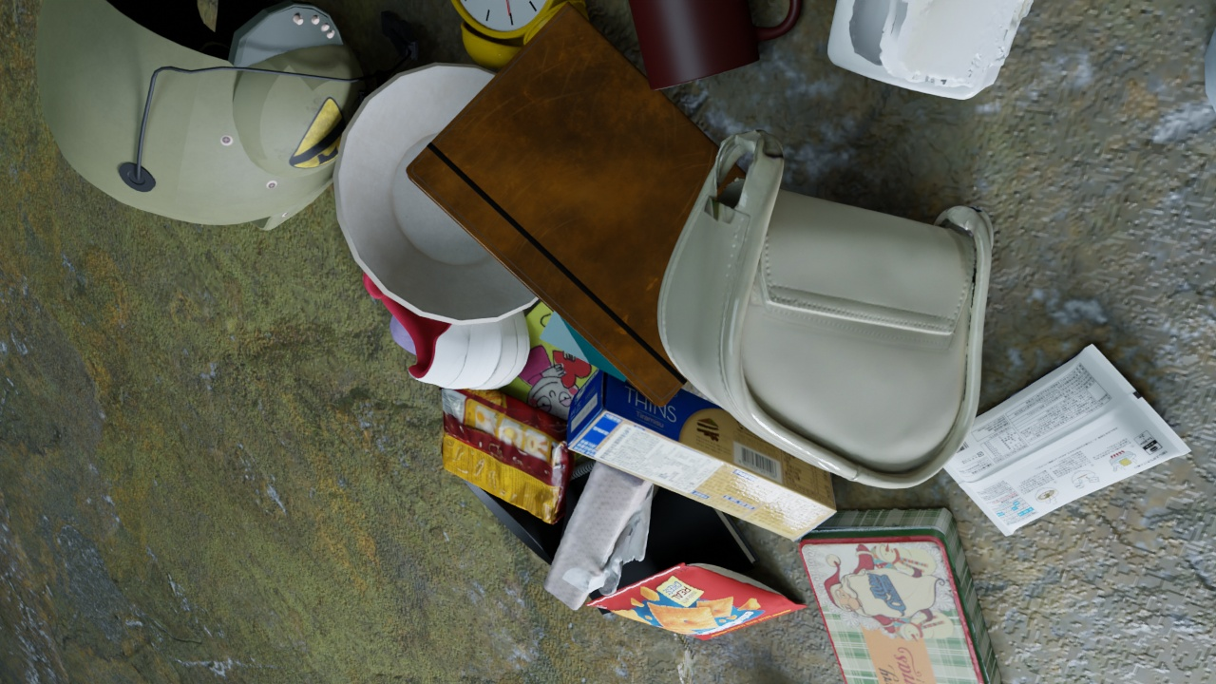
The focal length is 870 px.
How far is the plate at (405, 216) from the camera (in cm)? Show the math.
Endpoints: (438, 64), (438, 321)
Real span ≈ 19.0 cm
Apparent span = 321 - 64 = 257 px
Distance from the camera = focal length · real span / apparent span = 870 · 19.0 / 257 = 64.3 cm
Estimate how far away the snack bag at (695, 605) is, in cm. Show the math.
Endpoints: (588, 604), (803, 607)
Real span ≈ 18.9 cm
Apparent span = √((803 - 588)² + (607 - 604)²) = 215 px
Distance from the camera = focal length · real span / apparent span = 870 · 18.9 / 215 = 76.5 cm
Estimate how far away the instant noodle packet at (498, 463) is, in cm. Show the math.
Endpoints: (442, 410), (572, 469)
Real span ≈ 12.0 cm
Apparent span = √((572 - 442)² + (469 - 410)²) = 143 px
Distance from the camera = focal length · real span / apparent span = 870 · 12.0 / 143 = 73.0 cm
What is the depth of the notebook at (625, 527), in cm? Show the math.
Endpoints: (551, 562), (753, 562)
Real span ≈ 19.0 cm
Apparent span = 753 - 551 = 202 px
Distance from the camera = focal length · real span / apparent span = 870 · 19.0 / 202 = 81.8 cm
